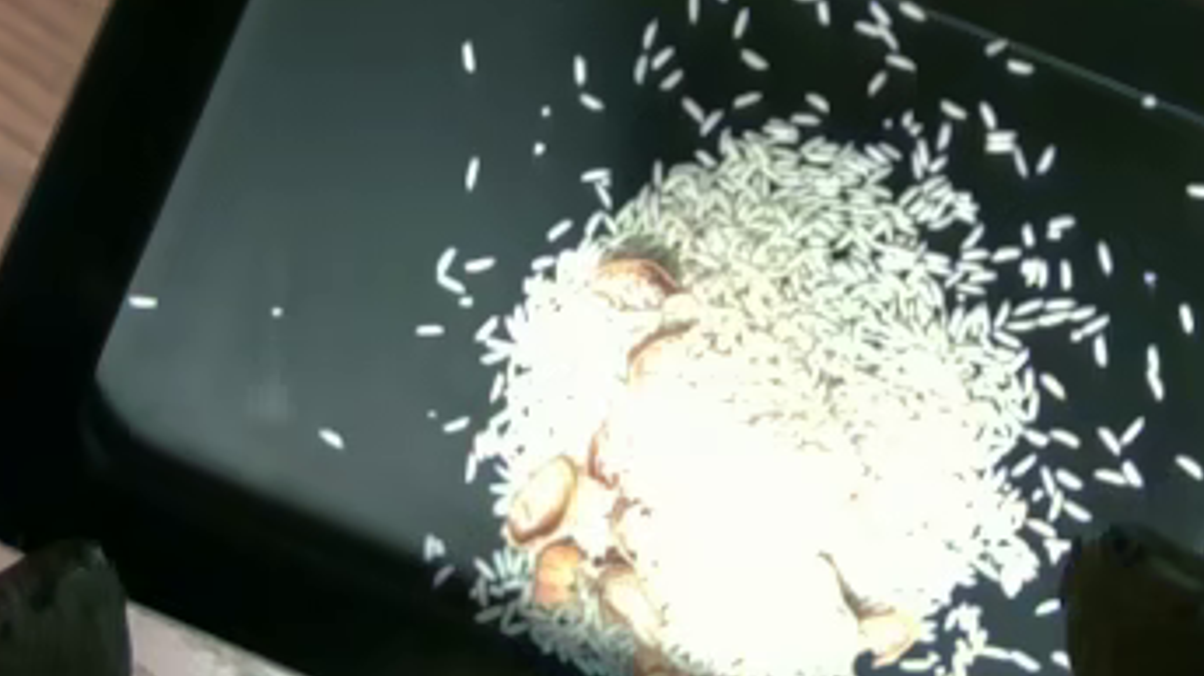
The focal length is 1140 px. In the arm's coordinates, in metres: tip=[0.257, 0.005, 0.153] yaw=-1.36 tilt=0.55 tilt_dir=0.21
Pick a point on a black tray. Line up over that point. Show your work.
Black tray: pixel (264, 208)
Where the gripper would land: (581, 406)
Gap right in the picture ≈ -0.074 m
Gap up in the picture ≈ 0.045 m
Picture right, in the arm's axes = (cos(yaw), sin(yaw)) = (cos(-1.36), sin(-1.36)) = (0.209, -0.978)
Picture up, in the arm's axes = (-sin(yaw), cos(yaw)) = (0.978, 0.209)
Move = gap right × picture right + gap up × picture up = -0.074 × (0.209, -0.978) + 0.045 × (0.978, 0.209) = (0.029, 0.082) m
New position = tip + move = (0.257, 0.005) + (0.029, 0.082) = (0.286, 0.087) m
Length of the move = √(0.029² + 0.082²) = 0.087 m
Already lined up (within 0.02 m)? 0.087 ≥ 0.02, so no
